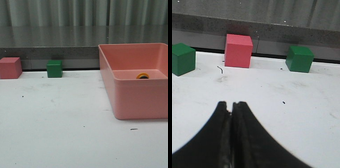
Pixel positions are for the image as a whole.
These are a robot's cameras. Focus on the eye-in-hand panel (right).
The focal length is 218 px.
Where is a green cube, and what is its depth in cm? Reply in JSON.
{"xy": [179, 59], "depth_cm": 44.1}
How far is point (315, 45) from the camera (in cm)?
58.3
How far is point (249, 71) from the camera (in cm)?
51.1
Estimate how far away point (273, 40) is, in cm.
57.0
